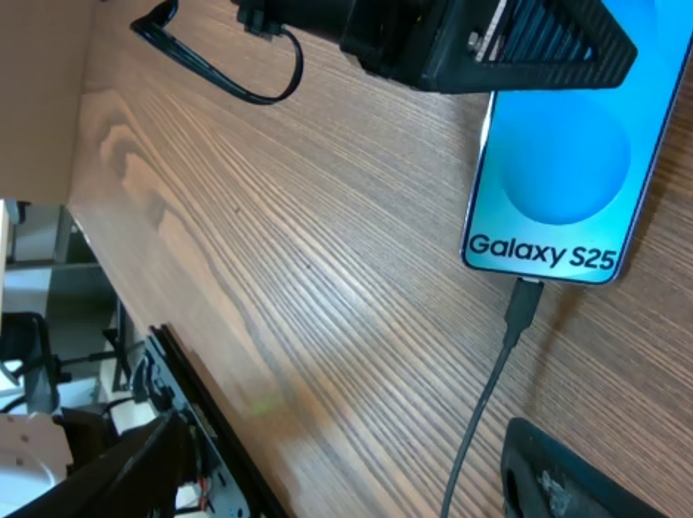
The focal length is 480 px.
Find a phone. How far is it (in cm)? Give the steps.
Location: (572, 140)
Endpoints: (491, 102), (655, 155)
Span in the image = √((655 - 491)² + (155 - 102)²) = 172 px
Physical span ≈ 6.8 cm
Distance = focal length · physical span / span in the image = 480 · 6.8 / 172 = 19.0 cm
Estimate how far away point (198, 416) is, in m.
0.45
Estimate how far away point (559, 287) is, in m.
0.23
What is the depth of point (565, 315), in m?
0.23
